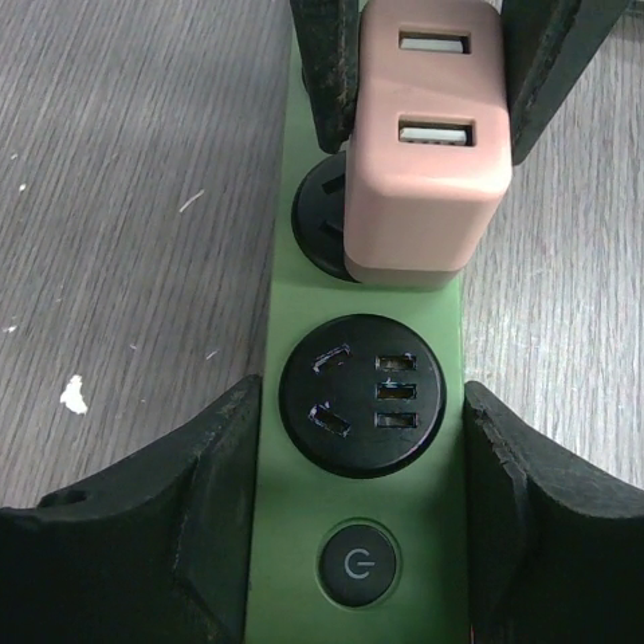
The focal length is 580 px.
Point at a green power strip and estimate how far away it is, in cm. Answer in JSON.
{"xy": [408, 502], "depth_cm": 12.0}
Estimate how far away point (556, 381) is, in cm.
16.2
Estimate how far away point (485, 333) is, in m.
0.166
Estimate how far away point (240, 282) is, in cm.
16.7
